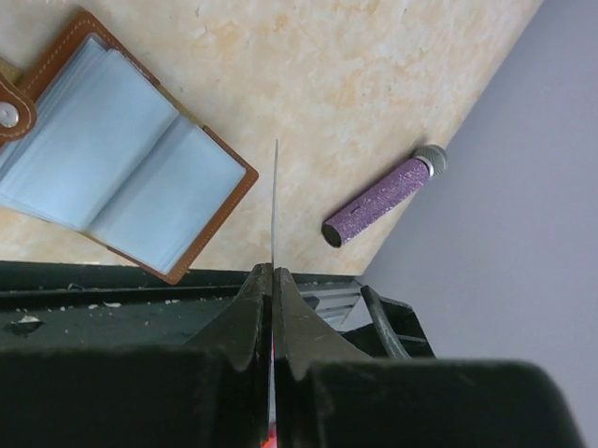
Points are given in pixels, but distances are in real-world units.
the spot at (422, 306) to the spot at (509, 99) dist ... 40.2 centimeters
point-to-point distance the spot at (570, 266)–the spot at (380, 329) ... 59.5 centimeters
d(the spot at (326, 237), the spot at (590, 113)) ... 50.0 centimeters
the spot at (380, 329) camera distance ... 22.0 centimeters
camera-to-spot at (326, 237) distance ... 52.5 centimeters
